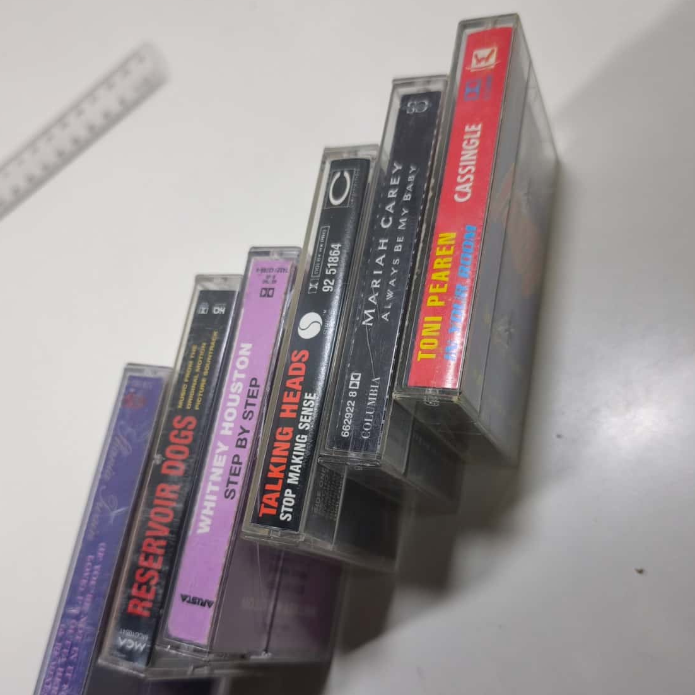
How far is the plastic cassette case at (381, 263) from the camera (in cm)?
21.5
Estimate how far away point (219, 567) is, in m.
0.207
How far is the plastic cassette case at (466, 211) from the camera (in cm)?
21.2
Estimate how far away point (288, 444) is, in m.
0.207
